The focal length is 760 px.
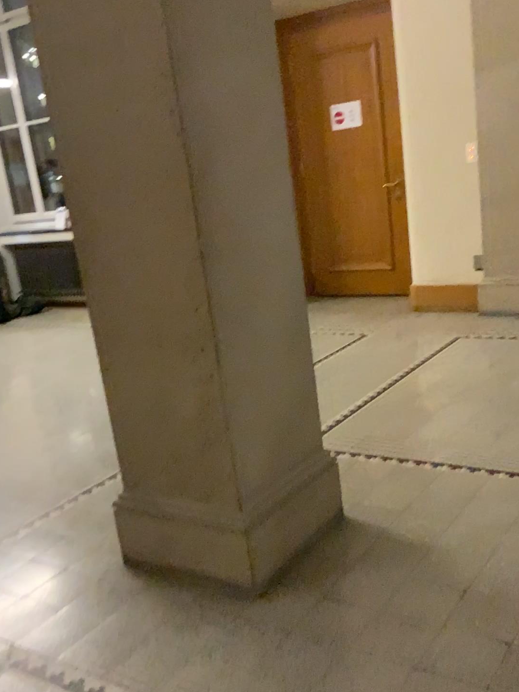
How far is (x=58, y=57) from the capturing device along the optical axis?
2.39 metres

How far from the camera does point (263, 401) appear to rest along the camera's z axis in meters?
2.53

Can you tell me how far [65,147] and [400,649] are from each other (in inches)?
72.2

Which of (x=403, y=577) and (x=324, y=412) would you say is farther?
(x=324, y=412)

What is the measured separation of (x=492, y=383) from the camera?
412 centimetres

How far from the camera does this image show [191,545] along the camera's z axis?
2.61 m

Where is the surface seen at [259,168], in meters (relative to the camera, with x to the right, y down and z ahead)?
(0.00, -0.57, 2.45)

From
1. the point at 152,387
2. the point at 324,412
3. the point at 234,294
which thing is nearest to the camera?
the point at 234,294

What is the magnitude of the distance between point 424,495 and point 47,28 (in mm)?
2131

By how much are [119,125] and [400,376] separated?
8.62 feet

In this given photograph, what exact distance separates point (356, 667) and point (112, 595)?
36.8 inches

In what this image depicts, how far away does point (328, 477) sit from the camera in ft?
9.21

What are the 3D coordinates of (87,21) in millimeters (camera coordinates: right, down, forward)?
(-508, -960, 2286)

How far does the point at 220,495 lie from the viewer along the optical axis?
8.11 feet

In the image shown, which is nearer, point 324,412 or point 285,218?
point 285,218

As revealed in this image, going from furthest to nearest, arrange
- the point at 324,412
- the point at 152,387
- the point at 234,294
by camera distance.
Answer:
1. the point at 324,412
2. the point at 152,387
3. the point at 234,294

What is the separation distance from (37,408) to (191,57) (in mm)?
3068

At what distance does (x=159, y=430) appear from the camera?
259 cm

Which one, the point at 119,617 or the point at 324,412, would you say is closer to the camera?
the point at 119,617

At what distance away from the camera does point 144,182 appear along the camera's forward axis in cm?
232

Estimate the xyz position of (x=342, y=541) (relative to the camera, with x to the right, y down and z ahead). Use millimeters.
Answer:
(299, 706, 2720)

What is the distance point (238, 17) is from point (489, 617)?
6.32 ft

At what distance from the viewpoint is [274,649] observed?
2.17 m
